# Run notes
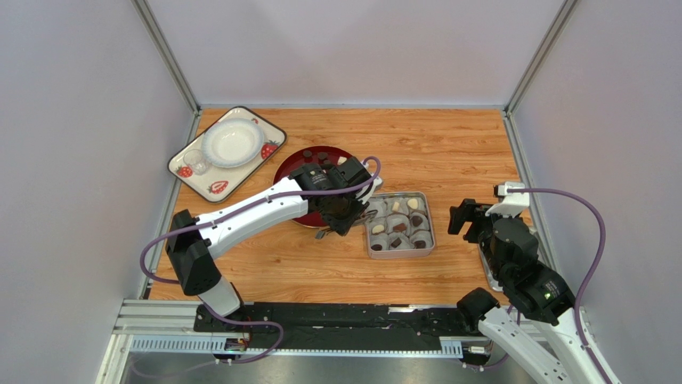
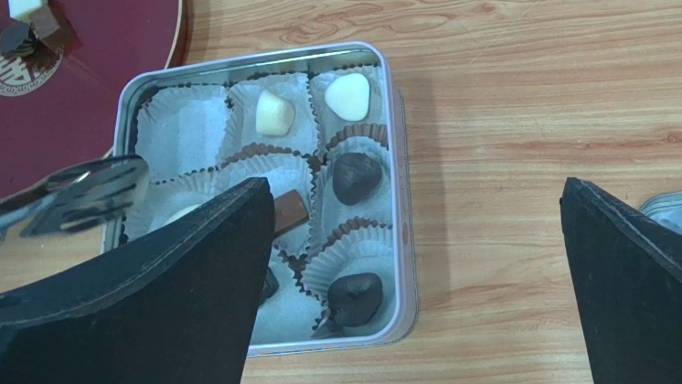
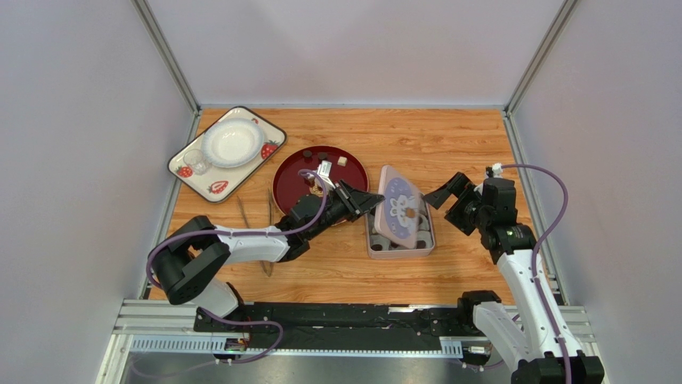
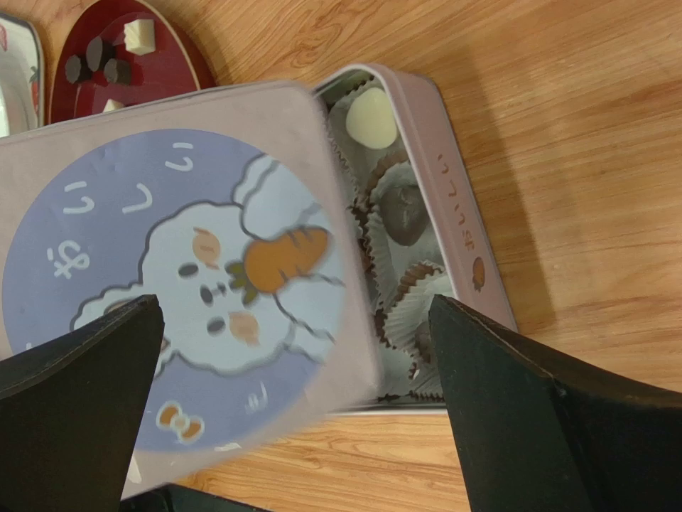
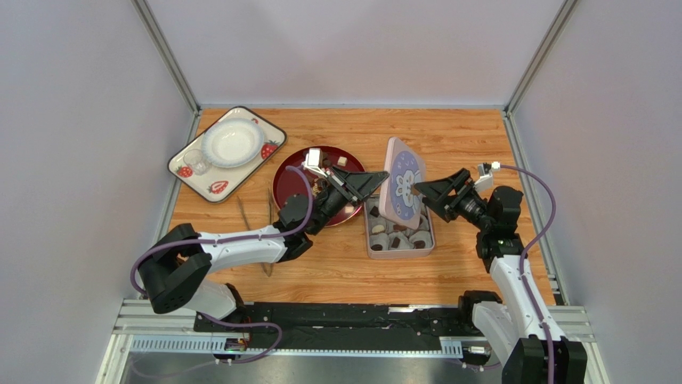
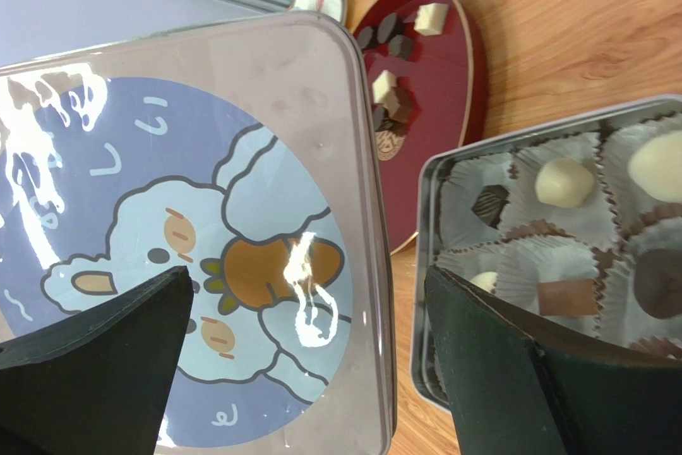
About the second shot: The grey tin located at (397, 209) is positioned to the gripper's left.
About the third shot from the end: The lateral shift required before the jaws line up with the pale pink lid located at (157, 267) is 0.066 m to the left.
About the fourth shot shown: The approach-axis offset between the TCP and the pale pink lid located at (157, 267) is 0.054 m.
